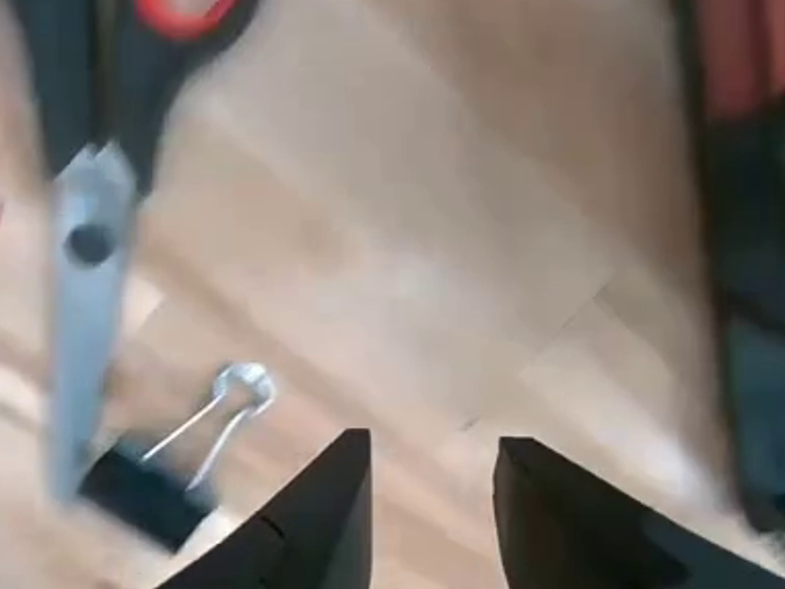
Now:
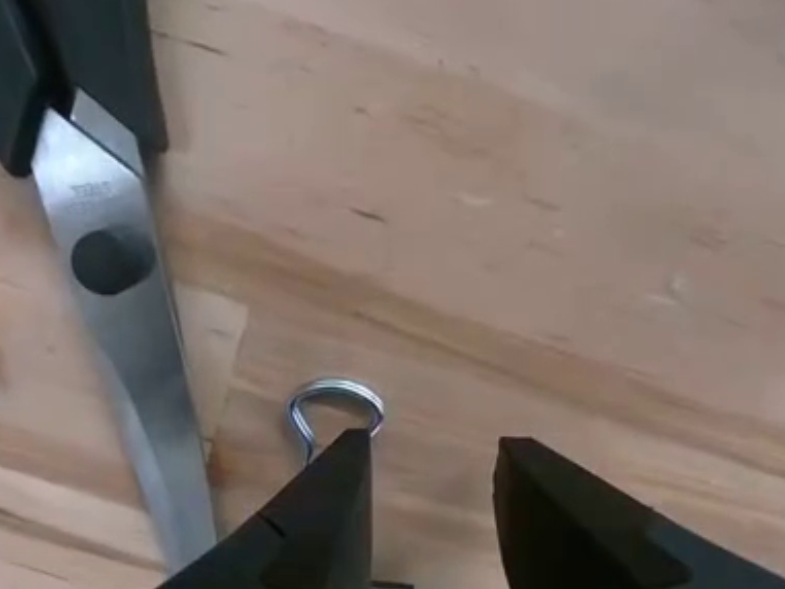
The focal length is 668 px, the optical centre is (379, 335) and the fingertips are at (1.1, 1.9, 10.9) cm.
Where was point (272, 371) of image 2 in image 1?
[165, 338]
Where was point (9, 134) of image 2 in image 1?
[59, 149]
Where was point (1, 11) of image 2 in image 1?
[81, 70]
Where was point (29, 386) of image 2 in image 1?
out of view
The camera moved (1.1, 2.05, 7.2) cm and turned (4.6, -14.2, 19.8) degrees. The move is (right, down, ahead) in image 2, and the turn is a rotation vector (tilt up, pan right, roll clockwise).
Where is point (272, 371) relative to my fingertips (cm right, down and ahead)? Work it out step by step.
Match in image 1: (165, 338)
Lens distortion: small
With the camera's turn undone = (165, 338) rotated by (-4.6, 14.2, -19.8) degrees = (355, 432)
Disparity in x = 355 - 272 = 83 px
Pixels from centre = 355 - 379 = -24 px
Depth = (focal length * move right - pixels from centre * move ahead) / disparity = (668 * 1.1 - (-24) * 7.2) / 83 = (734.8 - (-172.8)) / 83 = 907.6 / 83 = 10.9 cm
Right of the camera = (x - centre x) * depth / focal length = (272 - 379) * 10.9 / 668 = -1.7 cm
Down from the camera = (y - centre y) * depth / focal length = (371 - 335) * 10.9 / 668 = 0.6 cm
From the fingertips = (right, down, depth) - fingertips = (-1.7, 0.6, 10.9) - (1.1, 1.9, 10.9) = (-2.8, -1.3, 0.0) cm
Between the fingers? maybe
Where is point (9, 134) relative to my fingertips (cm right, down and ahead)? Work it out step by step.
Match in image 1: (59, 149)
Lens distortion: small
With the camera's turn undone = (59, 149) rotated by (-4.6, 14.2, -19.8) degrees = (214, 299)
Disparity in x = 214 - 9 = 205 px
Pixels from centre = 214 - 379 = -165 px
Depth = (focal length * move right - pixels from centre * move ahead) / disparity = (668 * 1.1 - (-165) * 7.2) / 205 = (734.8 - (-1188)) / 205 = 1922.8 / 205 = 9.4 cm
Right of the camera = (x - centre x) * depth / focal length = (9 - 379) * 9.4 / 668 = -5.2 cm
Down from the camera = (y - centre y) * depth / focal length = (134 - 335) * 9.4 / 668 = -2.8 cm
From the fingertips = (right, down, depth) - fingertips = (-5.2, -2.8, 9.4) - (1.1, 1.9, 10.9) = (-6.3, -4.7, -1.5) cm
Between the fingers? no
